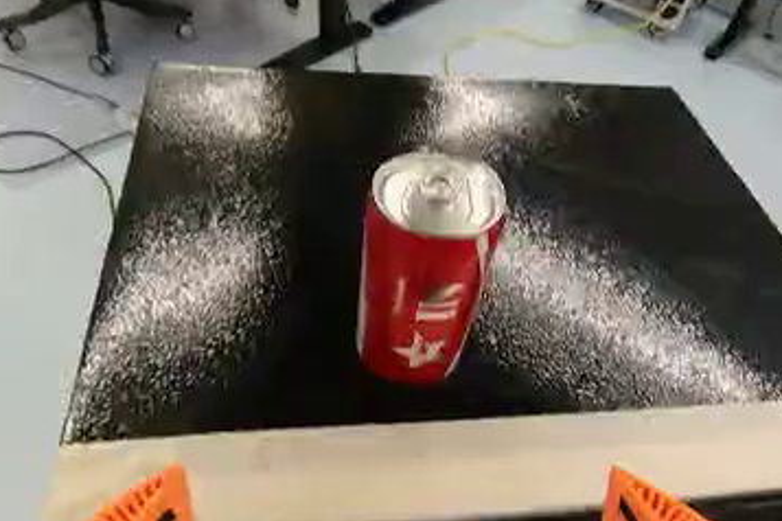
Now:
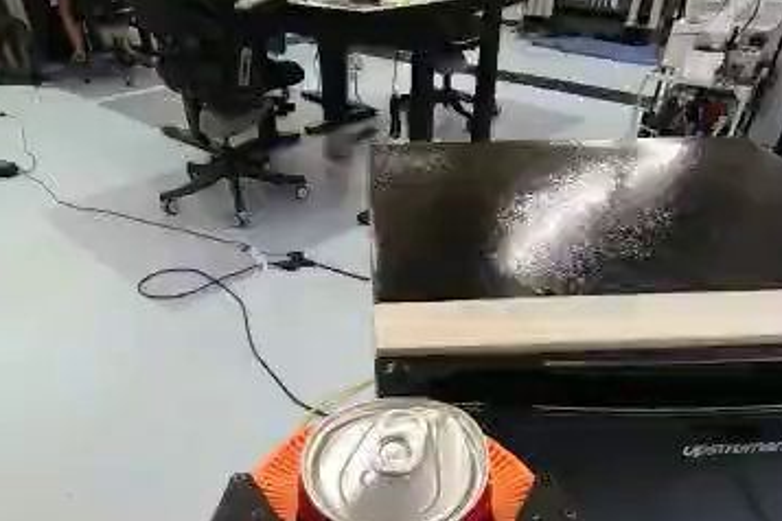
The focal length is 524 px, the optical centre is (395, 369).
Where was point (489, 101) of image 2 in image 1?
out of view
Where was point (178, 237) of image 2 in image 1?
[24, 85]
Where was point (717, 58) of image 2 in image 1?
out of view
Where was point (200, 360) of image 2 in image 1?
[52, 260]
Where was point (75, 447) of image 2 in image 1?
out of view
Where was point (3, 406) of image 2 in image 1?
out of view
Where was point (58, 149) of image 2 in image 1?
out of view
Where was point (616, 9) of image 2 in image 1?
out of view
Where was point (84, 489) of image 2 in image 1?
out of view
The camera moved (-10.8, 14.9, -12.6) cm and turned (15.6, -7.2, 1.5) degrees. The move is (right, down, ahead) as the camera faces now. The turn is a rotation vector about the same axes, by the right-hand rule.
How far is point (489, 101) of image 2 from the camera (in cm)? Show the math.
Match in image 1: out of view, so can't triangulate
Depth ~ 256.1 cm
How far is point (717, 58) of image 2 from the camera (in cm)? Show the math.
Match in image 1: out of view, so can't triangulate
Depth ~ 254.0 cm
